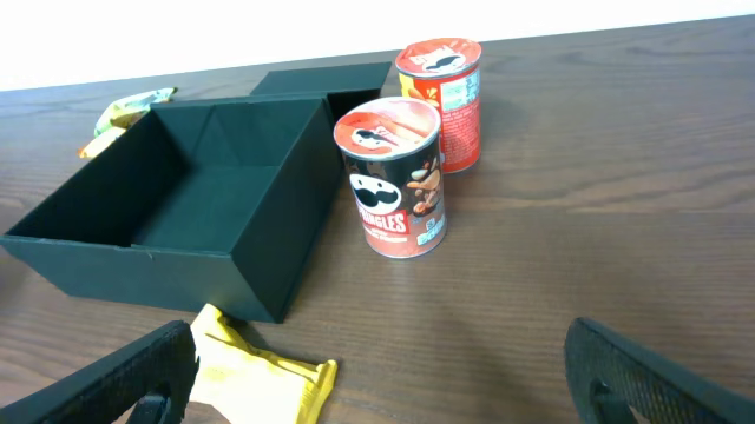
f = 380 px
wondering how long the container at pixel column 386, row 131 is

118 mm

Please work out how wide the container at pixel column 386, row 131 is.

63 mm

How far off is the container at pixel column 386, row 131 from whoever took this picture?

250 mm

